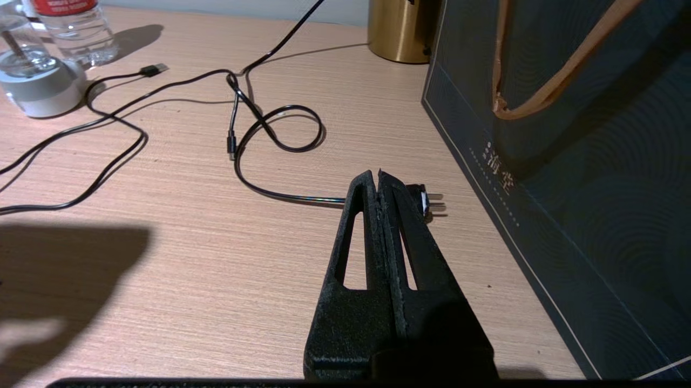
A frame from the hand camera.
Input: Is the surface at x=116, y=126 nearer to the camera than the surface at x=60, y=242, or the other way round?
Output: The surface at x=60, y=242.
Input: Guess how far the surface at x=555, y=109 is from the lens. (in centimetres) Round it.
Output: About 21 cm.
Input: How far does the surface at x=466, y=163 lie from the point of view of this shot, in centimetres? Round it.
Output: About 33 cm.
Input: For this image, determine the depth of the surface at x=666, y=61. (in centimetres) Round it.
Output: About 15 cm.
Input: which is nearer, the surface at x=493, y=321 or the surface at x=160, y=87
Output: The surface at x=493, y=321.
